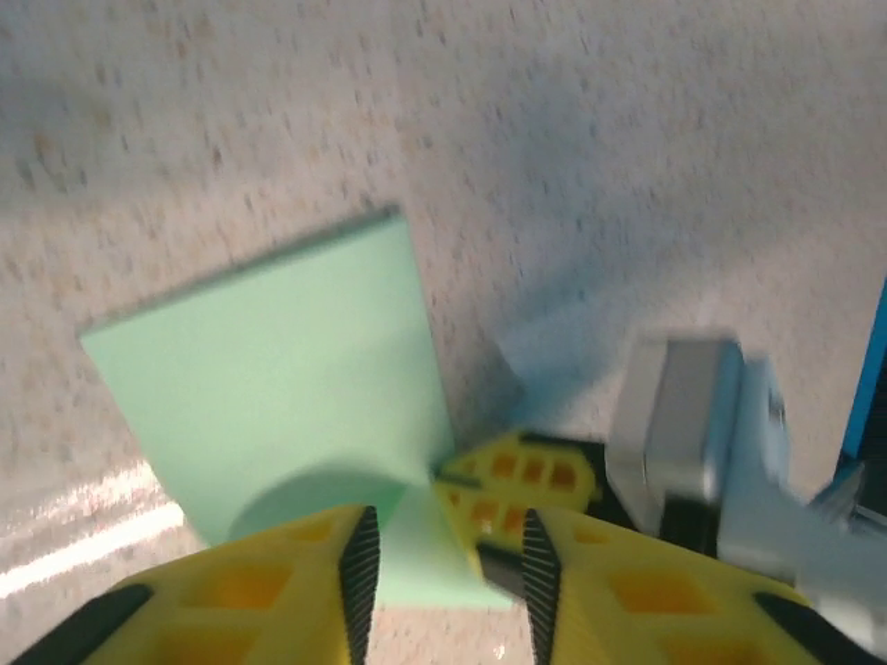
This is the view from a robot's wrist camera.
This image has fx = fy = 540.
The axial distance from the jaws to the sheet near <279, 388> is 7.2 cm.
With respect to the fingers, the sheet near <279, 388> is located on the left.
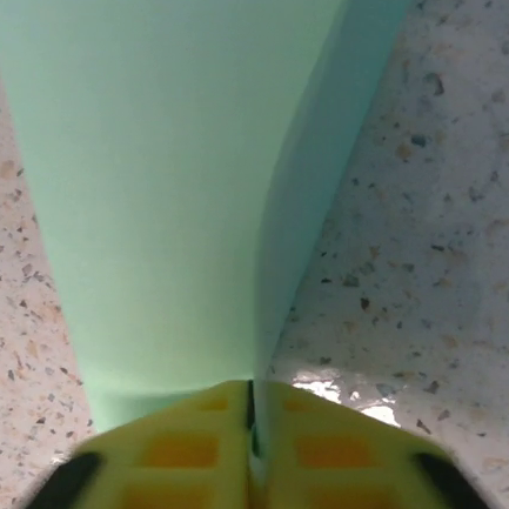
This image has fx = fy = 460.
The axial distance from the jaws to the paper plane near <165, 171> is 2.9 cm.
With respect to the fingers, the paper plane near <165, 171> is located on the left.
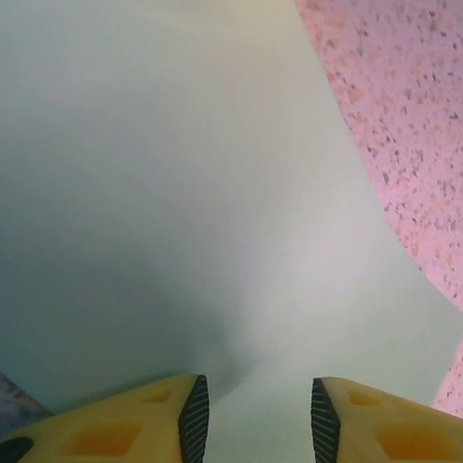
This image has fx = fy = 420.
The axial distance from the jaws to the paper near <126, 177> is 0.8 cm.
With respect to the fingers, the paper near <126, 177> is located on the left.
